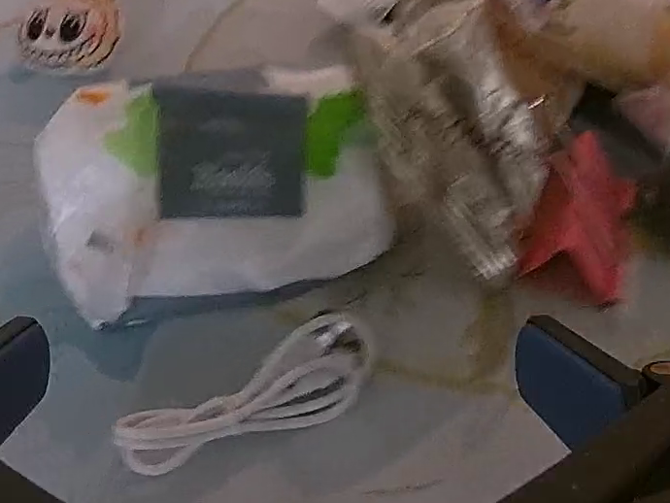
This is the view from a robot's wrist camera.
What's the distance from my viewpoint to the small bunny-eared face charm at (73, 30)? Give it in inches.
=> ~11.2 inches.
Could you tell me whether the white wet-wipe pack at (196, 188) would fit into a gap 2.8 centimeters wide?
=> No.
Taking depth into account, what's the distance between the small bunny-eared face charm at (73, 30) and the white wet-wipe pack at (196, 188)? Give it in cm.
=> ~10.8 centimeters.
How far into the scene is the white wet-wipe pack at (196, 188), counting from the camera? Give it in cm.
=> ~21.8 centimeters.
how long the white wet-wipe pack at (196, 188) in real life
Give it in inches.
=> ~4.1 inches.
